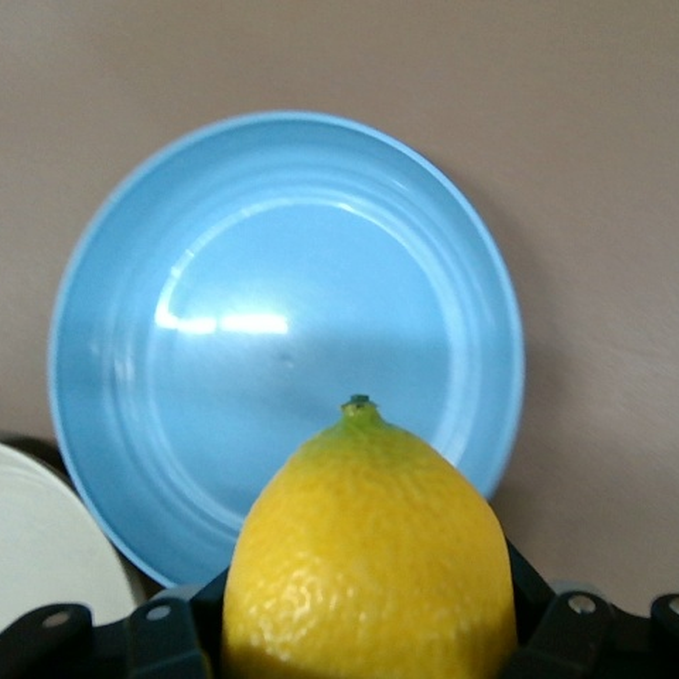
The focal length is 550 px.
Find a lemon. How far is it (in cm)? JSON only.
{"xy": [371, 573], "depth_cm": 9.2}
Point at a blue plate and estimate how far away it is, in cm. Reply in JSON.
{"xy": [286, 265], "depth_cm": 23.4}
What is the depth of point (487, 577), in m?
0.103
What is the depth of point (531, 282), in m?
0.223
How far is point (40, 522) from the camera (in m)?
0.245
